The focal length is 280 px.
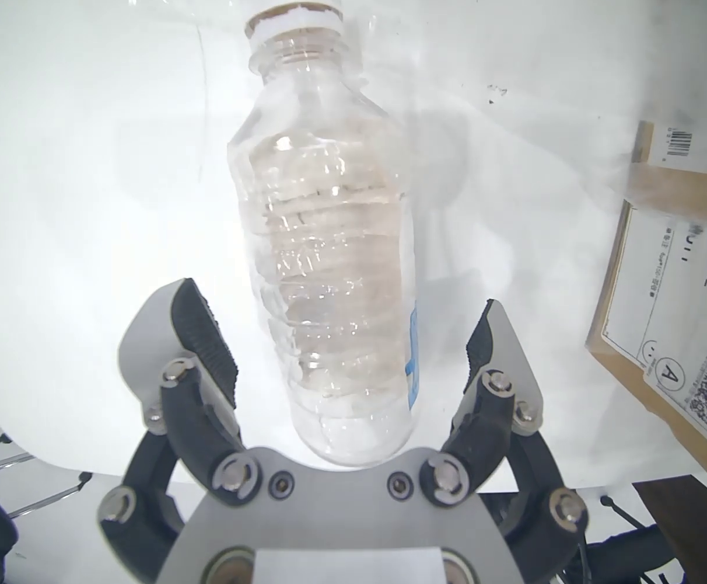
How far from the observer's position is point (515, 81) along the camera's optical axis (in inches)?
4.37

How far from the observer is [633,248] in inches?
5.14

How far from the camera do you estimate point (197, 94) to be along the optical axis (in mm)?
114

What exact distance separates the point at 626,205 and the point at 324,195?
0.153 metres

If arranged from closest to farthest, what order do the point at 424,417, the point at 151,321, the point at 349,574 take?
the point at 349,574
the point at 151,321
the point at 424,417

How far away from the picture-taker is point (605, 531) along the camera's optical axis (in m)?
1.506

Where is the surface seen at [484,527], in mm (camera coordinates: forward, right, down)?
(54, 26, 47)

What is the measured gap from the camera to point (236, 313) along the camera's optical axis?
16.7cm

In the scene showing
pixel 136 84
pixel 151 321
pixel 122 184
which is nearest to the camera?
pixel 151 321

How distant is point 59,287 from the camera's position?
0.523ft

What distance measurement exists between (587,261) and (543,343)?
5.5 cm

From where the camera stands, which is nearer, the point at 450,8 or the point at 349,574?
the point at 349,574

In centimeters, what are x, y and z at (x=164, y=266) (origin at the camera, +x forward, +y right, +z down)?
(15.2, -10.7, -1.4)

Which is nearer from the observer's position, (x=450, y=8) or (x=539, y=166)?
(x=450, y=8)

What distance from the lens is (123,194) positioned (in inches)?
5.27

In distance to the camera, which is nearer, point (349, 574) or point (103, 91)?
point (349, 574)

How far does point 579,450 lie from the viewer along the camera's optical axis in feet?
0.733

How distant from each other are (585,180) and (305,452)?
0.841 ft

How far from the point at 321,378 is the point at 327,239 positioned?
51mm

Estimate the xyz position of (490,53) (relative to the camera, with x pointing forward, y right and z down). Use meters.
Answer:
(0.107, 0.056, -0.096)

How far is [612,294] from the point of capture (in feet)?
0.481

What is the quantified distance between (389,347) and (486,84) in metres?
0.115

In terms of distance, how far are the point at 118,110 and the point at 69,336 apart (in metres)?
0.157
